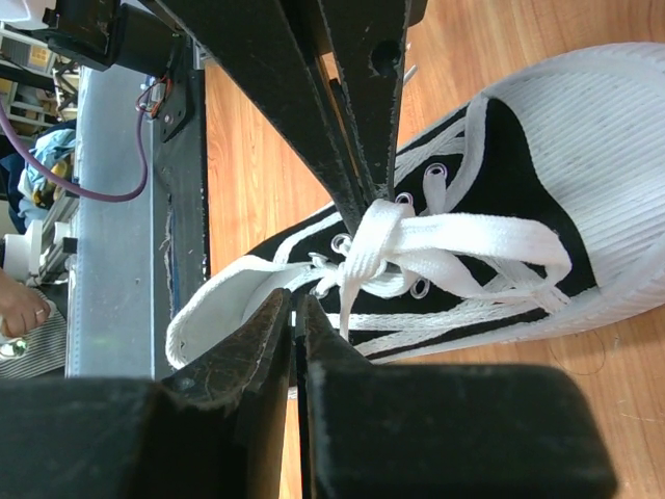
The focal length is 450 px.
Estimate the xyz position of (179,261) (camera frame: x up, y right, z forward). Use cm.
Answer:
(-1.2, -15.5, 44.2)

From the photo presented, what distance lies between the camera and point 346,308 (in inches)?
5.84

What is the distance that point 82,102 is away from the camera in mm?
889

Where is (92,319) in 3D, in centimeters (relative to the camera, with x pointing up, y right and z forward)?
(-10.8, -36.8, 66.5)

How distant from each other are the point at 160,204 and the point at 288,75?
432 millimetres

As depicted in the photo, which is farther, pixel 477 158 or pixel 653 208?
pixel 477 158

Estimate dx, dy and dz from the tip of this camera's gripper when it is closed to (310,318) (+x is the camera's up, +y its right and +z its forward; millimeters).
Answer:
(-1, 7, -33)

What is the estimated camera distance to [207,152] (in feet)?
1.373

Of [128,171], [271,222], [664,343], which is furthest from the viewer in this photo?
[128,171]

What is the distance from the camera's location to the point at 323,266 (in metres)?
0.187

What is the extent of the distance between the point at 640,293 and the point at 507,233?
0.050 metres

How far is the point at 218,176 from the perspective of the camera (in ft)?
1.301

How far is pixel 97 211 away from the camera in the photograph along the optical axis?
71.3 cm

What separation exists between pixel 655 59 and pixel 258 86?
106 millimetres

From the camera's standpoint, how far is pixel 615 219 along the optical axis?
121mm

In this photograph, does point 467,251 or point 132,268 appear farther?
point 132,268

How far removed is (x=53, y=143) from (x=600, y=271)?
1.343m

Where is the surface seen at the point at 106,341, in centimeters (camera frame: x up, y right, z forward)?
(-12.8, -31.5, 60.4)

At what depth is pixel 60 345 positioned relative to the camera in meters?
0.928

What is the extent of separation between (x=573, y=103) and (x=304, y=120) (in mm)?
81

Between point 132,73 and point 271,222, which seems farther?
point 132,73

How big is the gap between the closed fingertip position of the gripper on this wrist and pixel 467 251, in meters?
0.061

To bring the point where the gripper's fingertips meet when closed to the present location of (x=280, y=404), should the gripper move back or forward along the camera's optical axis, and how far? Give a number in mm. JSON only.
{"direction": "back", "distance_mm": 31}

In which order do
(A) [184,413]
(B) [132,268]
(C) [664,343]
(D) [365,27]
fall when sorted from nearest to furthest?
1. (A) [184,413]
2. (D) [365,27]
3. (C) [664,343]
4. (B) [132,268]

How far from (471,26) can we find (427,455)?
22.5 centimetres

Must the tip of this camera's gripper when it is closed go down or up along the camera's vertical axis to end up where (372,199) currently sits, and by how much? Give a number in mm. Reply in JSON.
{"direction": "up", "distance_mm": 32}

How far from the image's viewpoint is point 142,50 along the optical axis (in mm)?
457
